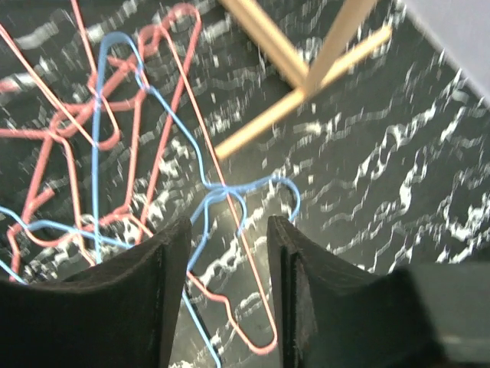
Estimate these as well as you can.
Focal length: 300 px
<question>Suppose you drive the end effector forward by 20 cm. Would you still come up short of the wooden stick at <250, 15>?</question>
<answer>Yes</answer>
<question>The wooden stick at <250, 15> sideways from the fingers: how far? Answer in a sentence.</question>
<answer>The arm's lateral step to align the jaws with the wooden stick at <250, 15> is 1.9 cm to the right.</answer>
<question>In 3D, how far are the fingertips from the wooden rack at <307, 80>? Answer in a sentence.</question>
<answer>The wooden rack is located 24.0 cm from the end effector's fingertips.</answer>
